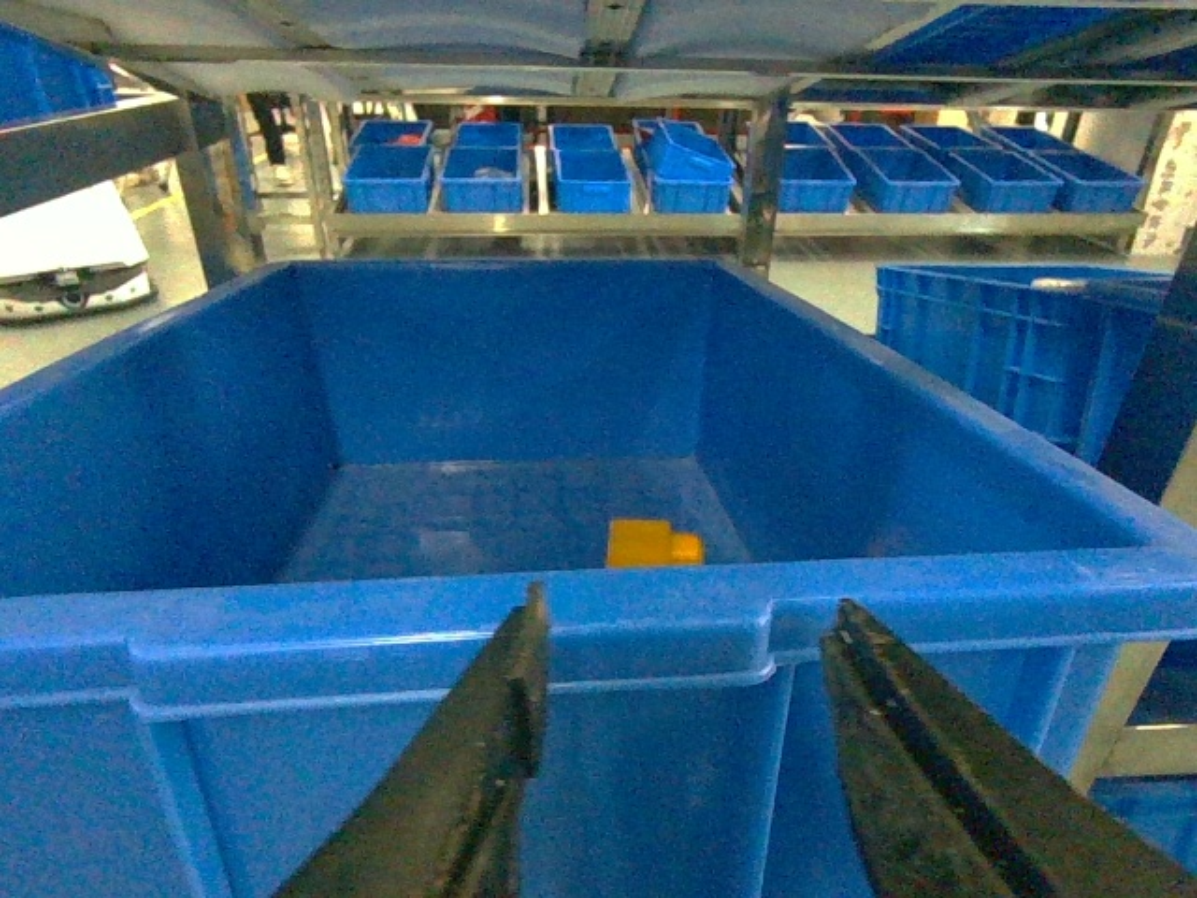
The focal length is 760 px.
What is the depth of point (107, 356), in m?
0.32
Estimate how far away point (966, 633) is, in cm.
16.1
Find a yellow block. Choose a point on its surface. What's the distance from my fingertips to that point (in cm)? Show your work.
Where the fingertips would meet: at (682, 636), depth ≈ 10.0 cm
Yellow block: at (638, 543), depth ≈ 42.1 cm
Forward = object depth − fingertip depth = 42.1 − 10.0 = 32.1 cm
Right of the fingertips ≈ 0.4 cm
Down from the fingertips ≈ 2.1 cm
Distance = √(forward² + right² + down²) = √(32.1² + 0.4² + 2.1²) = 32.2 cm
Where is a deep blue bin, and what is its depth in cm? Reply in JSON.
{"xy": [272, 532], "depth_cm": 47.6}
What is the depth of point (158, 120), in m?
0.77
